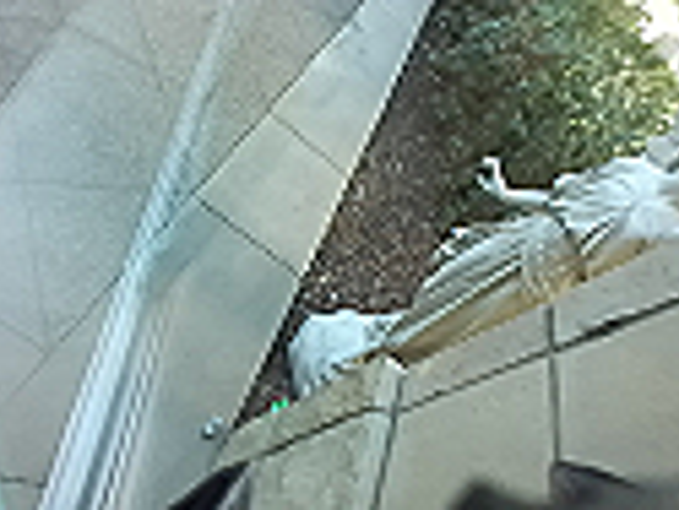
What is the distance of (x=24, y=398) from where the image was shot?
1115mm

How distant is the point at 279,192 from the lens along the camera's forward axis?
199.2 cm

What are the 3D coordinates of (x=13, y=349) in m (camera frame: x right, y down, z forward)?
(-0.727, 0.213, 1.096)

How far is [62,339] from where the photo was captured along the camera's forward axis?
3.815 ft

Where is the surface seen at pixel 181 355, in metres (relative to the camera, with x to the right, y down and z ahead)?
(-0.475, 0.304, 1.483)

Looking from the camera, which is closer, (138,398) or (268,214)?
(138,398)

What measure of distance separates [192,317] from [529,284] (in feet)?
3.457

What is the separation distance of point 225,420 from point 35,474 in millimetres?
524

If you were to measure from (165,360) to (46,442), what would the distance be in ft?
1.210

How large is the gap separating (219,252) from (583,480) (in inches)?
64.78

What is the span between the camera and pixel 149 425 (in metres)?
1.341

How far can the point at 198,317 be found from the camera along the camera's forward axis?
1.570m

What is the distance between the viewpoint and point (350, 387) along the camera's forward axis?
2.805 ft

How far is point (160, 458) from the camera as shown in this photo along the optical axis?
51.95 inches

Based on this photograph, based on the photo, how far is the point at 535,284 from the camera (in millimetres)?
895

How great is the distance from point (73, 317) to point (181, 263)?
1.271 ft

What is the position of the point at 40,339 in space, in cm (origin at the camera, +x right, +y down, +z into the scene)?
(-68.9, 19.5, 113.4)

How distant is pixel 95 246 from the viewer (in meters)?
1.108

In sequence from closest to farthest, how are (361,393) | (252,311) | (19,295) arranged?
(361,393) < (19,295) < (252,311)

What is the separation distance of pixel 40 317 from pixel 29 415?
0.223m

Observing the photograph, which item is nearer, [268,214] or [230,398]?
[230,398]

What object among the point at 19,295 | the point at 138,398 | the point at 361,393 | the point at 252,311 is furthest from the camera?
the point at 252,311
